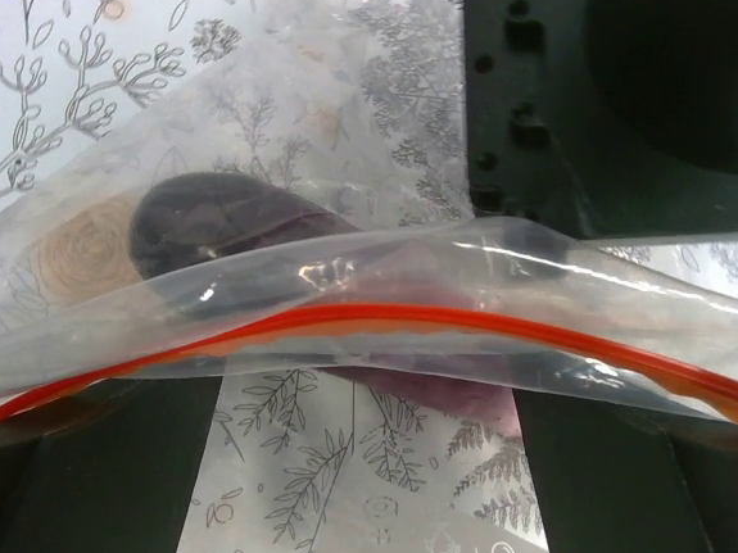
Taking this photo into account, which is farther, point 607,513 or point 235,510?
point 235,510

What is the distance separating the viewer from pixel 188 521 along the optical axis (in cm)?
16.2

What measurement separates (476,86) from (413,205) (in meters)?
0.089

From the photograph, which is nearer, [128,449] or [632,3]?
[632,3]

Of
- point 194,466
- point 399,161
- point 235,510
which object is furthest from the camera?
point 399,161

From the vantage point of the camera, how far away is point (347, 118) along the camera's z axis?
0.188m

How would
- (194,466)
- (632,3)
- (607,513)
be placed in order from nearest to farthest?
1. (632,3)
2. (607,513)
3. (194,466)

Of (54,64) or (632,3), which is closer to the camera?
(632,3)

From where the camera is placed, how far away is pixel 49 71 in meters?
0.176

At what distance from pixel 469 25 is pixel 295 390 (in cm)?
12.3

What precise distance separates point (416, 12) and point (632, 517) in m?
0.187

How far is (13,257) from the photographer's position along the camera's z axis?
16.7 cm

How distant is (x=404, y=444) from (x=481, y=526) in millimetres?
39

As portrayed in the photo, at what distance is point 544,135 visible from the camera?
0.295ft

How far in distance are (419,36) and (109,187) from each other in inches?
5.05

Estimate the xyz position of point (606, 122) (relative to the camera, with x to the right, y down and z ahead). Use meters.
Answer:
(0.040, -0.026, 0.085)

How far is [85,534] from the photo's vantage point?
0.256 ft

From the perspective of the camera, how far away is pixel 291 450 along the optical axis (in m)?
0.170

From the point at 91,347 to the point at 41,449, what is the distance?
0.354ft

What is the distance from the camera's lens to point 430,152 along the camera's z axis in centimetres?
19.0

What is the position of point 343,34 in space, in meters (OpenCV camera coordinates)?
(-0.010, -0.093, 0.192)

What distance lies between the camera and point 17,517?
0.063 m

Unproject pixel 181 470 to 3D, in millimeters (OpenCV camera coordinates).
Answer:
(-43, 45, 116)
